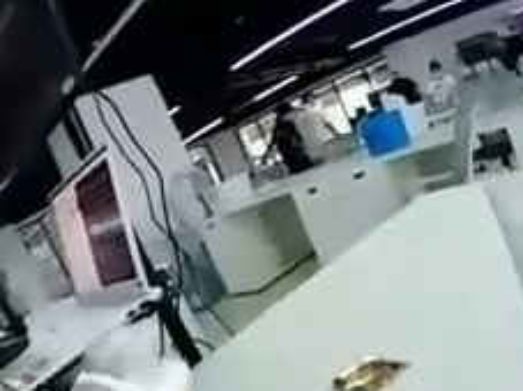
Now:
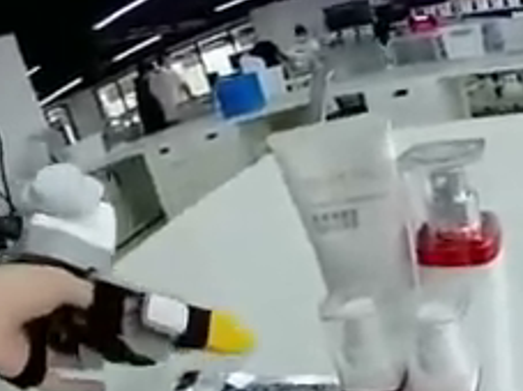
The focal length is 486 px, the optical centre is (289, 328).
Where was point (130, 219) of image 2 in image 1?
[277, 260]
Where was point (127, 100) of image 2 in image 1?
[269, 139]
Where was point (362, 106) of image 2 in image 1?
[507, 143]
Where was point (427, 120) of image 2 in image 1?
out of view
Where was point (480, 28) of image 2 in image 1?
out of view
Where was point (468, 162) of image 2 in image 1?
out of view
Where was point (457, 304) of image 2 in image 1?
out of view
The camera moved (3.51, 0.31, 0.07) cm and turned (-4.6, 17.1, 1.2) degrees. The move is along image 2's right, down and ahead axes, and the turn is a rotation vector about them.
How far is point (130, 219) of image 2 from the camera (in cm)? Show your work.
In image 1: (277, 260)
Lens distortion: too large to triangulate
Depth ≈ 378.7 cm
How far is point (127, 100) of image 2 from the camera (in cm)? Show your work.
In image 1: (269, 139)
Lens distortion: too large to triangulate
Depth ≈ 501.2 cm
